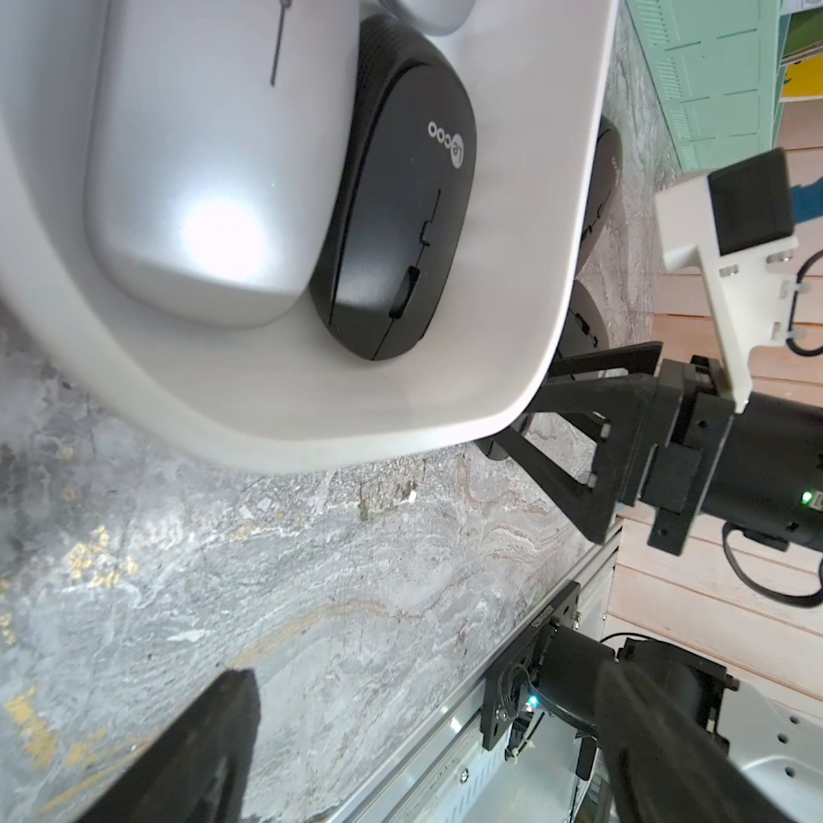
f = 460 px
**In the end effector frame, what up/down move lines me up with the black mouse at (409, 169)? I need it in mm. Use signs: + is down.**
-89

**Determine the axial distance between the fingertips and the black mouse at (409, 169). I need it in mm.**
88

**How should I move, left or right, to get my gripper in line with the mice at (226, 92)?**
left

**Distance from the jaw tips to the mice at (226, 92) along the approach axis? I need it in mm.**
49

**For pointing straight at the mice at (226, 92), is the needed shift up or down in the camera frame?**
up

